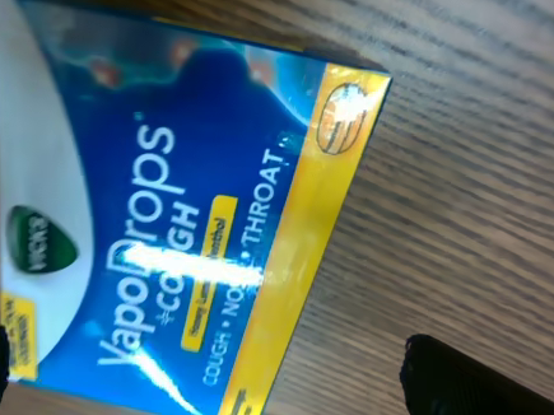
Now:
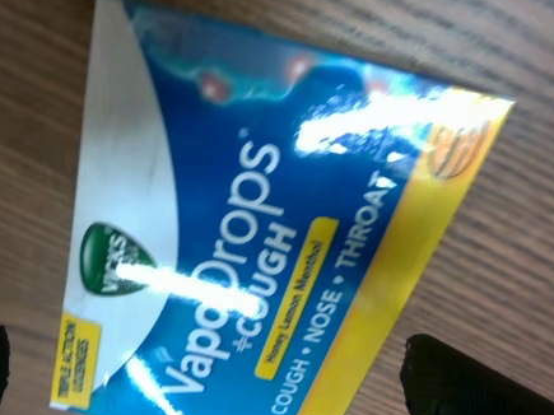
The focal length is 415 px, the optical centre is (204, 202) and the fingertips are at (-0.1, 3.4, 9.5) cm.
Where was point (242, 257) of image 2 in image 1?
[152, 235]
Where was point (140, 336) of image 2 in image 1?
[71, 311]
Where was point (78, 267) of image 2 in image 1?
[6, 248]
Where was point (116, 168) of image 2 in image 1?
[28, 154]
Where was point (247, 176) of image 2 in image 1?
[147, 157]
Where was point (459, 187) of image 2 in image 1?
[350, 162]
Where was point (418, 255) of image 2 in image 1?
[319, 229]
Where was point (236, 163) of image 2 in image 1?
[135, 145]
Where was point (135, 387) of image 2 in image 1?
[74, 359]
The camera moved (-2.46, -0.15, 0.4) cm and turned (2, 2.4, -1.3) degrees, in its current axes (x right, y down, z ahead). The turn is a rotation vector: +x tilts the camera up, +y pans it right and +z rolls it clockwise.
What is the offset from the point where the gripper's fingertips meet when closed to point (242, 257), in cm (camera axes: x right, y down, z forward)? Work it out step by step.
In image 1: (152, 235)
Lens distortion: small
With the camera's turn undone = (152, 235) rotated by (-2, -2.4, 1.3) degrees = (133, 248)
Shift in x = 133 - 242 = -109 px
Pixels from centre = 133 - 204 = -71 px
Depth = (focal length · move right - pixels from centre · move ahead) / shift = (415 · (-2.46) - (-71) · 0.4) / (-109) = (-1020.9 - (-28.4)) / (-109) = -992.5 / (-109) = 9.1 cm
Right of the camera = (x - centre x) · depth / focal length = (242 - 204) · 9.1 / 415 = 0.8 cm
Down from the camera = (y - centre y) · depth / focal length = (257 - 202) · 9.1 / 415 = 1.2 cm
From the fingertips = (right, down, depth) - fingertips = (0.8, 1.2, 9.1) - (-0.1, 3.4, 9.5) = (0.9, -2.2, -0.4) cm
Would the fingertips close on that exact spot? no
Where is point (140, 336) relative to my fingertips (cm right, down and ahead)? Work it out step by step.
In image 1: (71, 311)
Lens distortion: small
With the camera's turn undone = (71, 311) rotated by (-2, -2.4, 1.3) degrees = (47, 325)
Shift in x = 47 - 140 = -93 px
Pixels from centre = 47 - 204 = -157 px
Depth = (focal length · move right - pixels from centre · move ahead) / shift = (415 · (-2.46) - (-157) · 0.4) / (-93) = (-1020.9 - (-62.8)) / (-93) = -958.1 / (-93) = 10.3 cm
Right of the camera = (x - centre x) · depth / focal length = (140 - 204) · 10.3 / 415 = -1.6 cm
Down from the camera = (y - centre y) · depth / focal length = (336 - 202) · 10.3 / 415 = 3.3 cm
From the fingertips = (right, down, depth) - fingertips = (-1.6, 3.3, 10.3) - (-0.1, 3.4, 9.5) = (-1.5, -0.1, 0.8) cm
Would the fingertips close on that exact spot? maybe
